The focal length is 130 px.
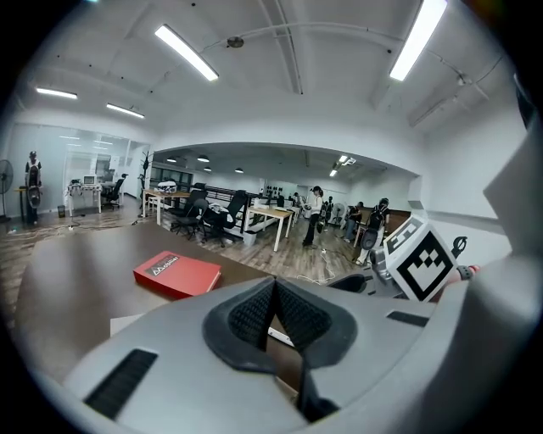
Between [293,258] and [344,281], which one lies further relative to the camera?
[293,258]

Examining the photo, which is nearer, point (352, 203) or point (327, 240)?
point (327, 240)

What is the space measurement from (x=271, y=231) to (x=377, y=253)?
356.1cm

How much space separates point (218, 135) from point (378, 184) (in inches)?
213.33

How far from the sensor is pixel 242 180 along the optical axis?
188.90 inches

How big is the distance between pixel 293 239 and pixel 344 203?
3.120m

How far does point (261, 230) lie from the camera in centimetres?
358.6

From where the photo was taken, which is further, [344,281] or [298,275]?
[298,275]

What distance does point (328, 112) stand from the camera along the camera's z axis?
1910mm

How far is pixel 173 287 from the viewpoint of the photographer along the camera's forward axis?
0.879 feet

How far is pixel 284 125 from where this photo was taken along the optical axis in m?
2.171

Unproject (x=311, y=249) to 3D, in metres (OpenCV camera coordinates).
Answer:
(0.940, 0.768, 2.902)

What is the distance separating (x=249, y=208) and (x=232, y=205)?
0.349 metres

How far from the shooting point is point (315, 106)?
195.4cm

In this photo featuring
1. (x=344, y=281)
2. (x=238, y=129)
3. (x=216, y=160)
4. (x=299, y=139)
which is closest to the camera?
(x=344, y=281)

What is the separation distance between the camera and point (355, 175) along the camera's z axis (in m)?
4.648

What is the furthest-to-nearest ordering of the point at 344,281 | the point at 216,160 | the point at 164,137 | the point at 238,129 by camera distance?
the point at 216,160
the point at 164,137
the point at 238,129
the point at 344,281

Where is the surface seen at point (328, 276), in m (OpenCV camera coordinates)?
(0.924, 0.973, 1.877)

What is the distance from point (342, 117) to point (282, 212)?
90.57 inches

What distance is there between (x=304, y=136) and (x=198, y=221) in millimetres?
2469

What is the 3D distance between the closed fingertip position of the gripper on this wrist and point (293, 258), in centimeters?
237.3

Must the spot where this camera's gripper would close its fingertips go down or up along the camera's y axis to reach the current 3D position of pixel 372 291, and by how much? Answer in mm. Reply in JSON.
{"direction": "down", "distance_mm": 37}

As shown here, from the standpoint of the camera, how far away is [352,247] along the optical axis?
12.045 ft

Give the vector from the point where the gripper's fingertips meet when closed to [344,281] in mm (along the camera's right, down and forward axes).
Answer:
(108, 51, 67)

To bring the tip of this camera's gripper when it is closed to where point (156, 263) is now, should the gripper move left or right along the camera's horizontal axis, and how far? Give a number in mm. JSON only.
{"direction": "left", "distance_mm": 396}

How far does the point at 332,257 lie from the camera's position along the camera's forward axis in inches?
105.23

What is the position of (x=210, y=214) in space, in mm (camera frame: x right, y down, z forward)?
(-1120, -59, 2212)
